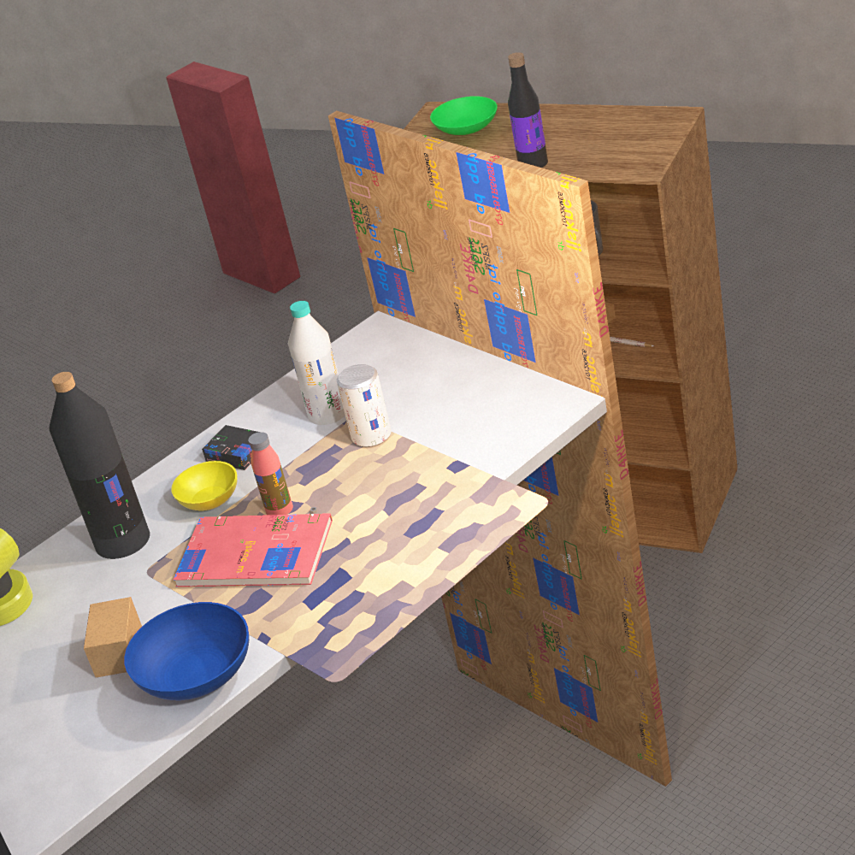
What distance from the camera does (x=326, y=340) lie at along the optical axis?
106.91 inches

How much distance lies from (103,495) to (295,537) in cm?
29.3

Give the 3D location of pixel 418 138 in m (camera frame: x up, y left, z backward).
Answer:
(0.462, 0.014, -2.703)

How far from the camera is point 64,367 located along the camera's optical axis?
4881 millimetres

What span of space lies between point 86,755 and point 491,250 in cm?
101.6

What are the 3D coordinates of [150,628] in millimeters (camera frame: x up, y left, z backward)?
(-283, 391, -2383)

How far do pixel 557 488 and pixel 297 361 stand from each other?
532mm

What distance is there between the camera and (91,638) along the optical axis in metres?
2.367

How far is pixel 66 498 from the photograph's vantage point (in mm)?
4351

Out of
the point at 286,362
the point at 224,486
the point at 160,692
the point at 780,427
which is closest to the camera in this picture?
the point at 160,692

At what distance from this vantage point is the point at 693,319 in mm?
3504

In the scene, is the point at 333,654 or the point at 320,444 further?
the point at 320,444

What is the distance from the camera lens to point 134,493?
2.582 metres

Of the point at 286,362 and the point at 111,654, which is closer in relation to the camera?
the point at 111,654

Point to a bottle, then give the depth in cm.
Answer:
[315,367], 272.1 cm

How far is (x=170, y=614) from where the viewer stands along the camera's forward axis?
2.395 meters

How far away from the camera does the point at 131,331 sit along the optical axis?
195.98 inches

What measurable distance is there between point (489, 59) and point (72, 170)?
1.569 meters
